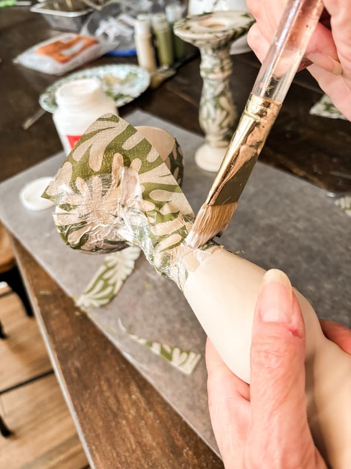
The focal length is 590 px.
Question: What depth does the camera see the white plastic bottle located at (79, 109) at? A rough figure will do. Tell me briefly.
Answer: In camera coordinates, the white plastic bottle located at (79, 109) has a depth of 64 cm.

Question: Please report the distance between the lens and the ceramic plate located at (110, 81). A rough figure will do. Tell me briefly.
Answer: The z-distance from the camera to the ceramic plate located at (110, 81) is 92 cm.

